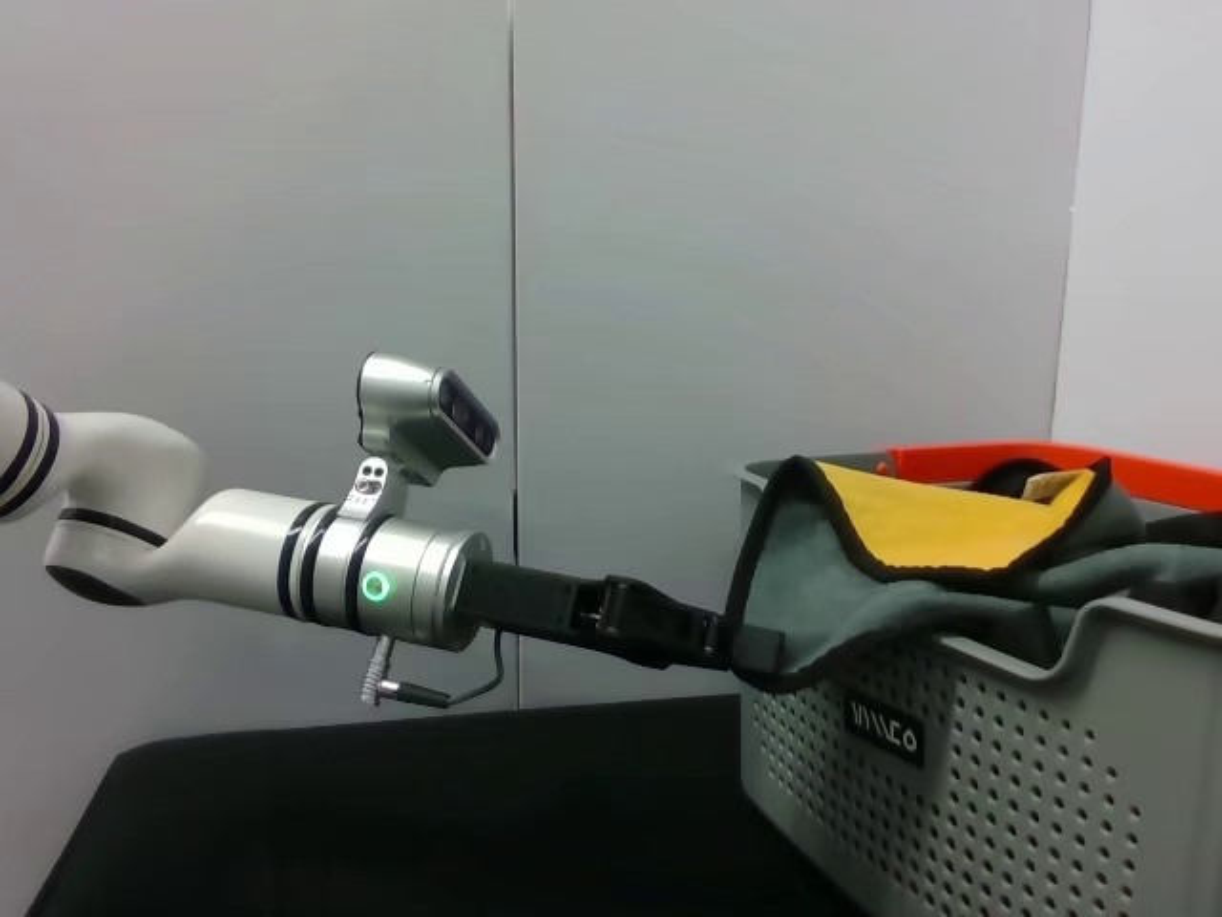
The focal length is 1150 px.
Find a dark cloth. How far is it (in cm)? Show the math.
Pixel: (579, 810)
Endpoints: (88, 807), (751, 807)
Size in pixels = 751 - 88 = 663 px
True size ≈ 37.9 cm
Depth = focal length · true size / size in pixels = 1150 · 37.9 / 663 = 65.7 cm
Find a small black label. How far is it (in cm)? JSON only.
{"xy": [871, 721], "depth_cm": 53.2}
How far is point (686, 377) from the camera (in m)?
0.793
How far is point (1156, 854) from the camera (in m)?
0.401
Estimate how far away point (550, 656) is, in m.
0.816
